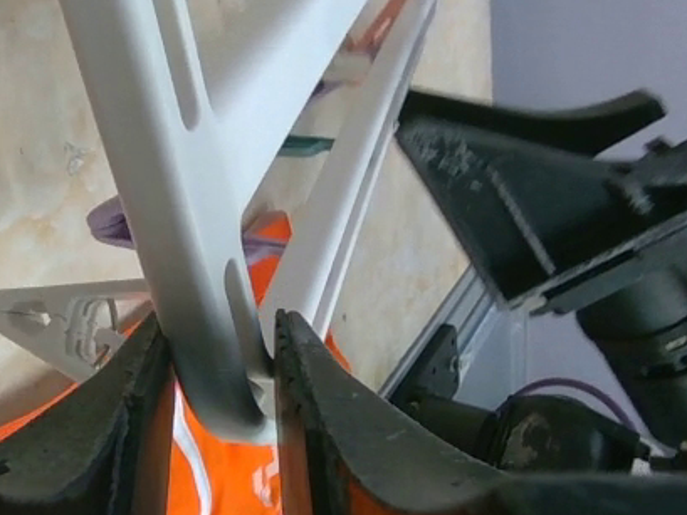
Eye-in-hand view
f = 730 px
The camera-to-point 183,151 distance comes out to 115 millimeters.
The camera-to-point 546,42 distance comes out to 691 millimeters.
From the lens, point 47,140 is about 240 millimeters away.
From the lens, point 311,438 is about 88 millimeters away.
